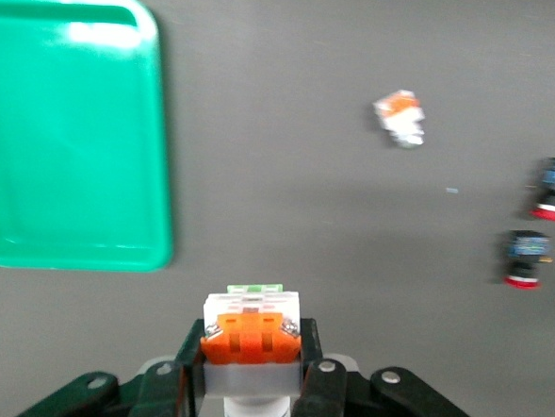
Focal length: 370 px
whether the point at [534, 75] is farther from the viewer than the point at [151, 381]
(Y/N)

Y

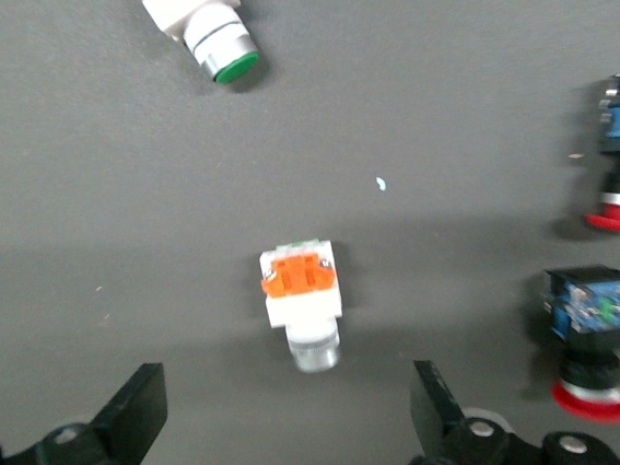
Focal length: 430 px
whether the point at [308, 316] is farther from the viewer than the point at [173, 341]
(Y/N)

N

